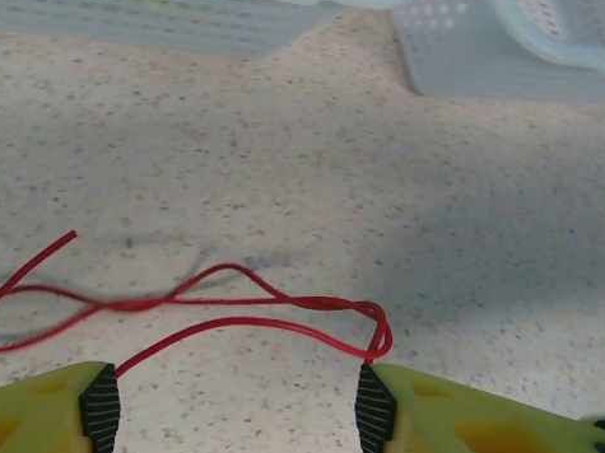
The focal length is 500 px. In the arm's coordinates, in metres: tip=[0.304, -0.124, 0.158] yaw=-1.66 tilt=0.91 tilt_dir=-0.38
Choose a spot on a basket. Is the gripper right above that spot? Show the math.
Basket: at (212, 10)
Spot straight below the gripper: (122, 398)
Gap right in the image ≈ 0.016 m
Gap up in the image ≈ 0.169 m
Image right, in the arm's axes = (cos(yaw), sin(yaw)) = (cos(-1.66), sin(-1.66)) = (-0.089, -0.996)
Image up, in the arm's axes = (-sin(yaw), cos(yaw)) = (0.996, -0.089)
Move = gap right * image right + gap up * image up = 0.016 * (-0.089, -0.996) + 0.169 * (0.996, -0.089) = (0.167, -0.031) m
Target = tip + move = (0.304, -0.124) + (0.167, -0.031) = (0.471, -0.155) m
Length of the move = sqrt(0.167^2 + (-0.031)^2) = 0.170 m
Lined up (within 0.02 m)? 0.170 >= 0.02, so no
